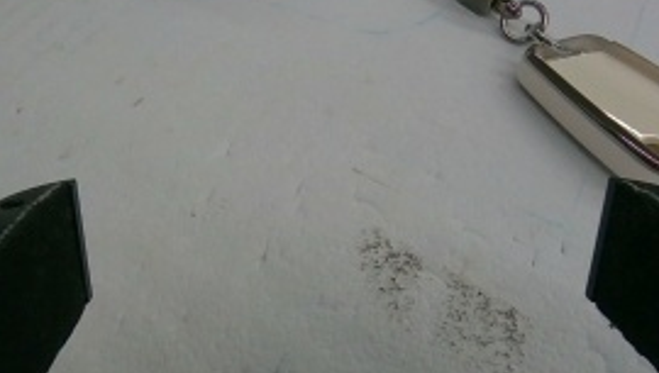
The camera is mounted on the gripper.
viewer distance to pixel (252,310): 144 millimetres
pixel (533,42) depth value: 214 millimetres
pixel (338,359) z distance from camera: 138 millimetres
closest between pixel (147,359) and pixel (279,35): pixel (147,359)
